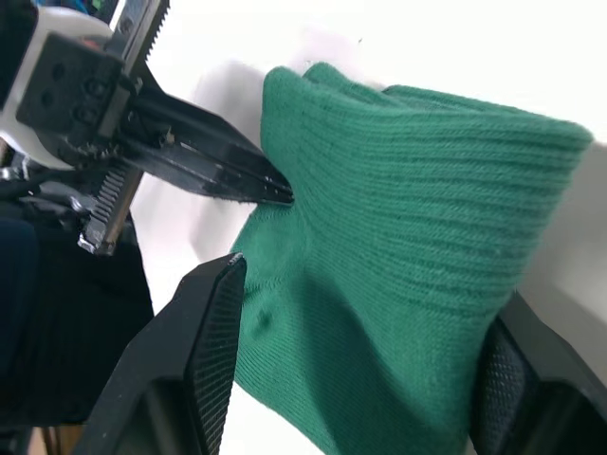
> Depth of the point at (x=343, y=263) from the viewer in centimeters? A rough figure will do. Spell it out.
Nine centimetres.
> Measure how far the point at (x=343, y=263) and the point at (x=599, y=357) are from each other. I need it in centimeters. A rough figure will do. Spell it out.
Five centimetres.
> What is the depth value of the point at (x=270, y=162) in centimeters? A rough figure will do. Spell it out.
Thirteen centimetres.
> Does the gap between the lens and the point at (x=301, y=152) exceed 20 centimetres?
No.
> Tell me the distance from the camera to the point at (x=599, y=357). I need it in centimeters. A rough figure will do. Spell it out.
Seven centimetres.
